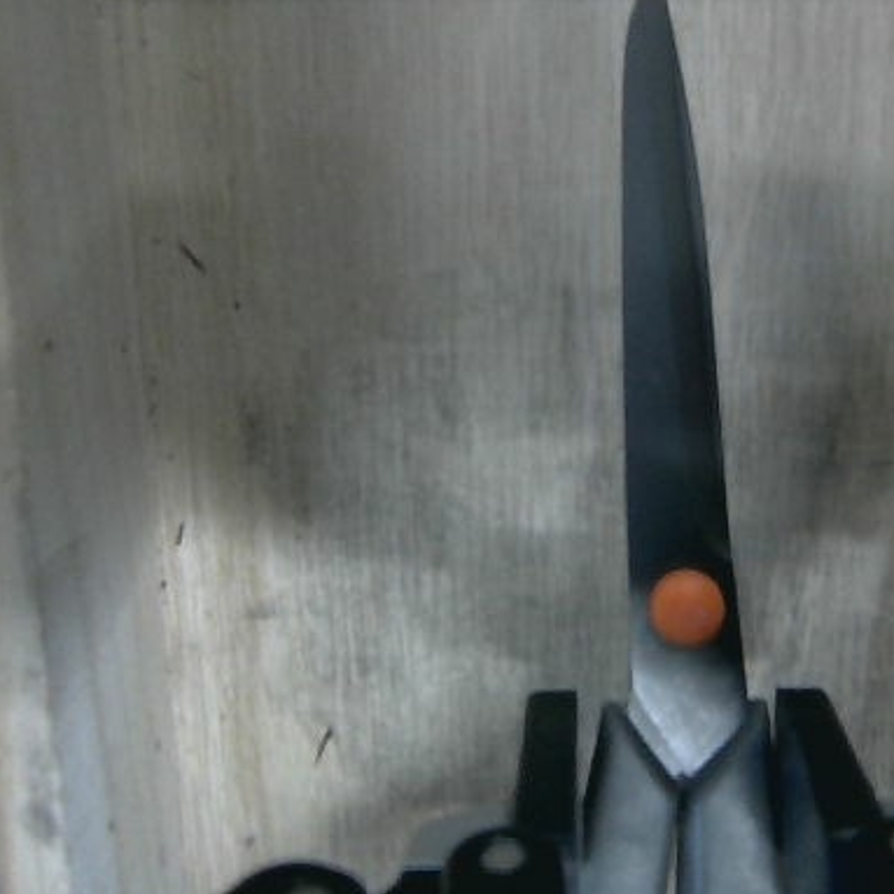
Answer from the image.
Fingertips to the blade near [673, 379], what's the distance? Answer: approximately 0.059 metres
